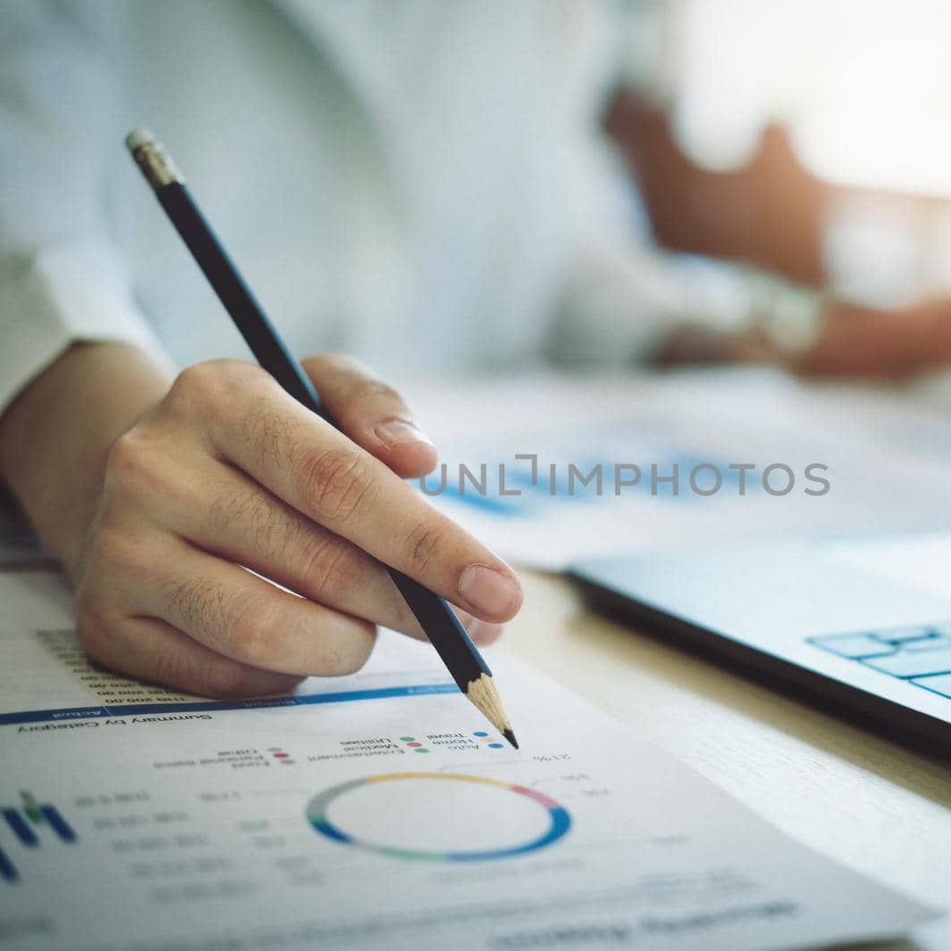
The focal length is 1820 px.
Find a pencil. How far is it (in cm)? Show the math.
Location: (307, 394)
Endpoints: (135, 133), (516, 744)
Span in the image = √((516 − 135)² + (744 − 133)²) = 720 px
Actual span ≈ 19.0 cm
Depth = focal length × actual span ÷ span in the image = 1820 × 19.0 ÷ 720 = 48.0 cm
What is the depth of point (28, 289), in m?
0.589
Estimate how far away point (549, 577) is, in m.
0.600
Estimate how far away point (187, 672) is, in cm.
46.2
